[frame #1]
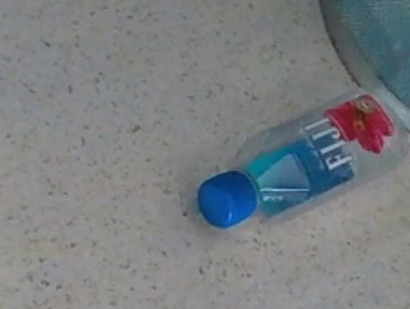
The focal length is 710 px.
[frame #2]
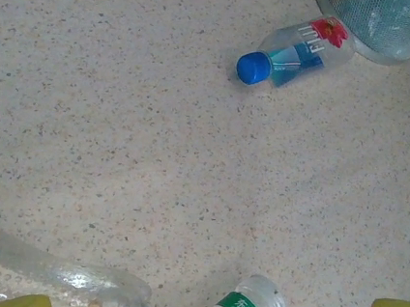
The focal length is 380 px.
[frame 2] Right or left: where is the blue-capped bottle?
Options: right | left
right
